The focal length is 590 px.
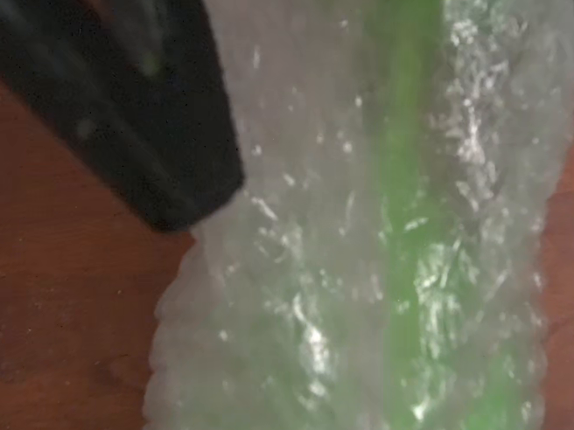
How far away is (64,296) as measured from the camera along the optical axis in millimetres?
216

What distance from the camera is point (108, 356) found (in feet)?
0.679

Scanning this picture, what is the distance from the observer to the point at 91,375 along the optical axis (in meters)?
0.207

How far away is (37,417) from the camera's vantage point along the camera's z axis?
211 millimetres

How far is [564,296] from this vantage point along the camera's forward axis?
0.546 feet

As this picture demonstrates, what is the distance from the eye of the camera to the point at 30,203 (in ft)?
0.749

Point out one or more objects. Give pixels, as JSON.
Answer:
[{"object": "clear crinkly bubble wrap sheet", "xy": [203, 411]}, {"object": "neon green plastic goblet", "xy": [406, 67]}]
